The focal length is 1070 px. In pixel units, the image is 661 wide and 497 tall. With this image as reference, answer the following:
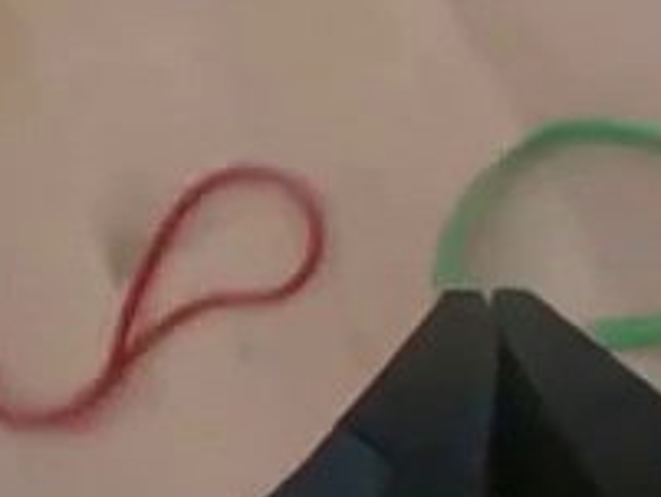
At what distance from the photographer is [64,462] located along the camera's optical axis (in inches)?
9.29

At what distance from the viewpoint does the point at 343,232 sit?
8.84 inches

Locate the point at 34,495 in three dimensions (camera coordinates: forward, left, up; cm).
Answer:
(23.7, 6.3, -5.3)

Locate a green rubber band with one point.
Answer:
[616,235]

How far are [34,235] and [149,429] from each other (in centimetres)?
5.4

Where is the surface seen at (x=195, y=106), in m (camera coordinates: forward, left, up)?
(0.242, 0.030, 0.032)

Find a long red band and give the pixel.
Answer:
(44, 419)

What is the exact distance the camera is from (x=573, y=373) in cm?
8.4

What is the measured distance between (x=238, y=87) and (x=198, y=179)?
0.074 feet

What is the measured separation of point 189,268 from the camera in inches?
9.23

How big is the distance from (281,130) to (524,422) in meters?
0.157

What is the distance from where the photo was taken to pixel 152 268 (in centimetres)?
23.7

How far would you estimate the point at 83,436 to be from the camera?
0.772ft

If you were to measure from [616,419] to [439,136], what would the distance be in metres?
0.150

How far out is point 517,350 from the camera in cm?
8.9

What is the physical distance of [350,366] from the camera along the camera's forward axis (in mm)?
219
